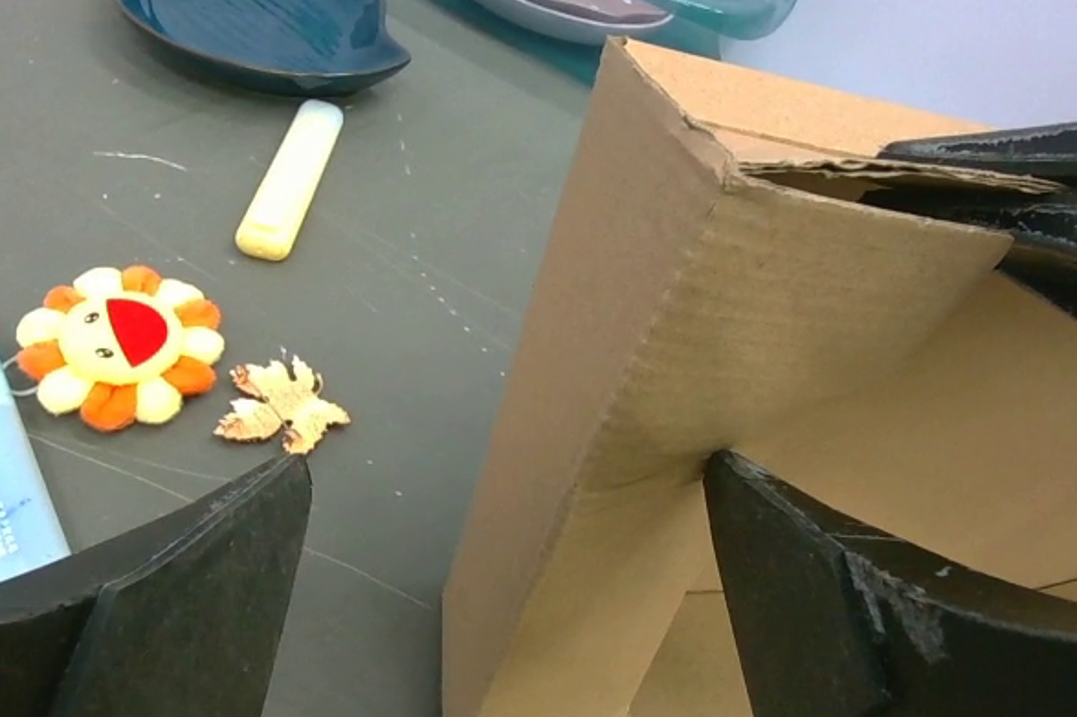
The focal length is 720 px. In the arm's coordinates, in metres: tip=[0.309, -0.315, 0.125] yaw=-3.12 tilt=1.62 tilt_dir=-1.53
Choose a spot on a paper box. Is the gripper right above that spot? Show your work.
Paper box: at (723, 303)
Spot straight below the gripper: (435, 638)
Gap right in the image ~ 0.020 m
Gap up in the image ~ -0.006 m, ignoring height (the point only appears above the landing spot because of the viewpoint)
Image right, in the arm's axes = (cos(yaw), sin(yaw)) = (cos(-3.12), sin(-3.12)) = (-1.000, -0.022)
Image up, in the arm's axes = (-sin(yaw), cos(yaw)) = (0.022, -1.000)
Move = gap right * image right + gap up * image up = 0.020 * (-1.000, -0.022) + (-0.006) * (0.022, -1.000) = (-0.020, 0.006) m
New position = tip + move = (0.309, -0.315) + (-0.020, 0.006) = (0.289, -0.309) m
Distance to move = sqrt((-0.020)**2 + 0.006**2) = 0.021 m
Lined up (within 0.02 m)? 0.021 >= 0.02, so no
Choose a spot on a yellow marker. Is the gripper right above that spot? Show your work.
Yellow marker: at (272, 222)
Spot straight below the gripper: (435, 638)
Gap right in the image ~ -0.086 m
Gap up in the image ~ 0.174 m
Image right, in the arm's axes = (cos(yaw), sin(yaw)) = (cos(-3.12), sin(-3.12)) = (-1.000, -0.022)
Image up, in the arm's axes = (-sin(yaw), cos(yaw)) = (0.022, -1.000)
Move = gap right * image right + gap up * image up = -0.086 * (-1.000, -0.022) + 0.174 * (0.022, -1.000) = (0.090, -0.172) m
New position = tip + move = (0.309, -0.315) + (0.090, -0.172) = (0.399, -0.487) m
Distance to move = sqrt(0.090**2 + (-0.172)**2) = 0.194 m
Lined up (within 0.02 m)? 0.194 >= 0.02, so no
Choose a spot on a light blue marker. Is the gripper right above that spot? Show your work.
Light blue marker: at (2, 505)
Spot straight below the gripper: (435, 638)
Gap right in the image ~ -0.130 m
Gap up in the image ~ 0.025 m
Image right, in the arm's axes = (cos(yaw), sin(yaw)) = (cos(-3.12), sin(-3.12)) = (-1.000, -0.022)
Image up, in the arm's axes = (-sin(yaw), cos(yaw)) = (0.022, -1.000)
Move = gap right * image right + gap up * image up = -0.130 * (-1.000, -0.022) + 0.025 * (0.022, -1.000) = (0.131, -0.022) m
New position = tip + move = (0.309, -0.315) + (0.131, -0.022) = (0.440, -0.337) m
Distance to move = sqrt(0.131**2 + (-0.022)**2) = 0.133 m
Lined up (within 0.02 m)? 0.133 >= 0.02, so no
